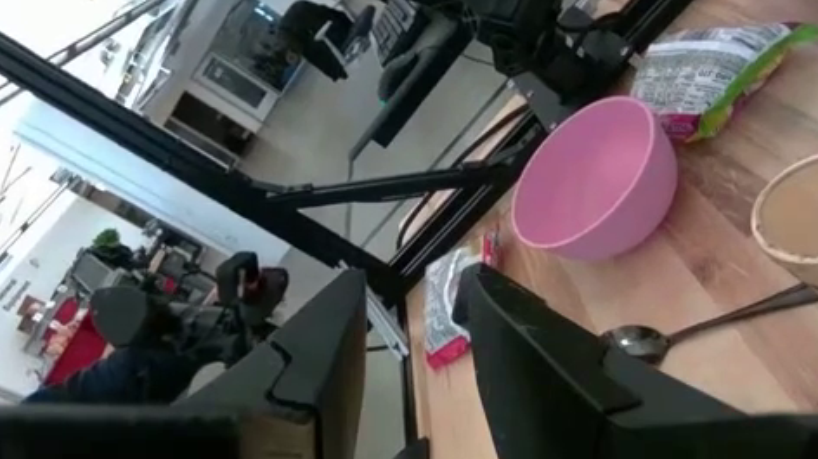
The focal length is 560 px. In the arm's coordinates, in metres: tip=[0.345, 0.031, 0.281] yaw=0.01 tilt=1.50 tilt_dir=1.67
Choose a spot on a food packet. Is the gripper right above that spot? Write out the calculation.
Food packet: at (707, 66)
Where the gripper would land: below the picture
Error right in the picture ~ 0.121 m
Error up in the picture ~ 0.355 m
Picture right, in the arm's axes = (cos(yaw), sin(yaw)) = (cos(0.01), sin(0.01)) = (1.000, 0.010)
Picture up, in the arm's axes = (-sin(yaw), cos(yaw)) = (-0.010, 1.000)
Move = error right * picture right + error up * picture up = 0.121 * (1.000, 0.010) + 0.355 * (-0.010, 1.000) = (0.117, 0.356) m
Target = tip + move = (0.345, 0.031) + (0.117, 0.356) = (0.462, 0.387) m
Length of the move = sqrt(0.117**2 + 0.356**2) = 0.375 m
Lined up (within 0.02 m)? 0.375 >= 0.02, so no
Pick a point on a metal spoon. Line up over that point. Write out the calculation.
Metal spoon: at (642, 342)
Where the gripper would land: below the picture
Error right in the picture ~ -0.058 m
Error up in the picture ~ 0.224 m
Picture right, in the arm's axes = (cos(yaw), sin(yaw)) = (cos(0.01), sin(0.01)) = (1.000, 0.010)
Picture up, in the arm's axes = (-sin(yaw), cos(yaw)) = (-0.010, 1.000)
Move = error right * picture right + error up * picture up = -0.058 * (1.000, 0.010) + 0.224 * (-0.010, 1.000) = (-0.060, 0.223) m
Target = tip + move = (0.345, 0.031) + (-0.060, 0.223) = (0.285, 0.254) m
Length of the move = sqrt((-0.060)**2 + 0.223**2) = 0.231 m
Lined up before the move (within 0.02 m)? 0.231 >= 0.02, so no
